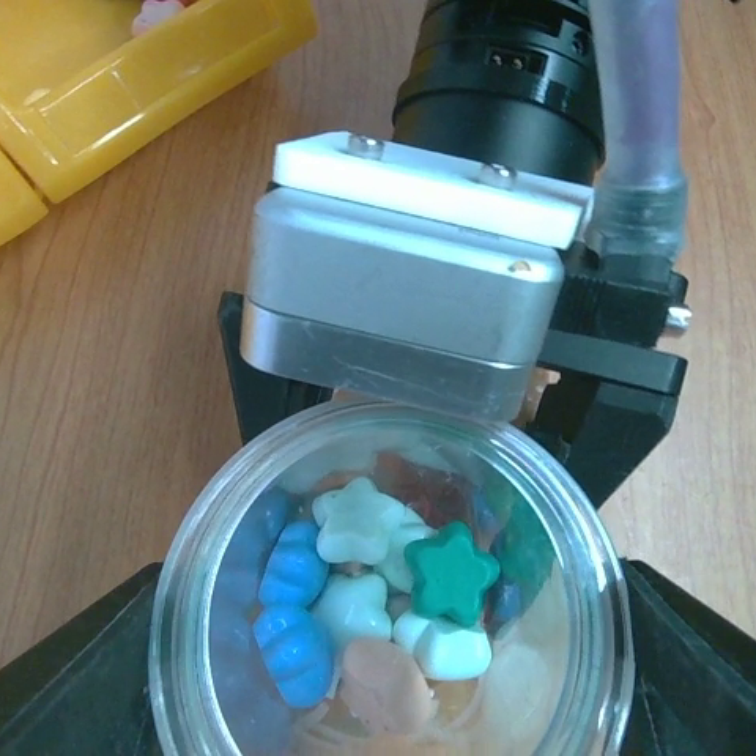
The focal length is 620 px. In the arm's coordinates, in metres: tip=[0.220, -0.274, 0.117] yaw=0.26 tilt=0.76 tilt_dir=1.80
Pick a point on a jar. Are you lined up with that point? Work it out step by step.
Jar: at (553, 693)
Where the gripper would land, going straight down: (394, 600)
Gap right in the image ~ 0.022 m
Gap up in the image ~ -0.012 m
Image right, in the arm's axes = (cos(yaw), sin(yaw)) = (cos(0.26), sin(0.26)) = (0.966, 0.257)
Image up, in the arm's axes = (-sin(yaw), cos(yaw)) = (-0.257, 0.966)
Move = gap right * image right + gap up * image up = 0.022 * (0.966, 0.257) + (-0.012) * (-0.257, 0.966) = (0.024, -0.006) m
Target = tip + move = (0.220, -0.274) + (0.024, -0.006) = (0.244, -0.280) m
Length of the move = sqrt(0.024**2 + (-0.006)**2) = 0.025 m
Lined up (within 0.02 m)? 0.025 >= 0.02, so no
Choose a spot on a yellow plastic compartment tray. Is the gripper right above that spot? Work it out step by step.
Yellow plastic compartment tray: at (71, 93)
Where the gripper would land, going straight down: (394, 600)
Gap right in the image ~ -0.105 m
Gap up in the image ~ 0.154 m
Image right, in the arm's axes = (cos(yaw), sin(yaw)) = (cos(0.26), sin(0.26)) = (0.966, 0.257)
Image up, in the arm's axes = (-sin(yaw), cos(yaw)) = (-0.257, 0.966)
Move = gap right * image right + gap up * image up = -0.105 * (0.966, 0.257) + 0.154 * (-0.257, 0.966) = (-0.141, 0.122) m
Target = tip + move = (0.220, -0.274) + (-0.141, 0.122) = (0.079, -0.152) m
Length of the move = sqrt((-0.141)**2 + 0.122**2) = 0.186 m
Lined up (within 0.02 m)? 0.186 >= 0.02, so no
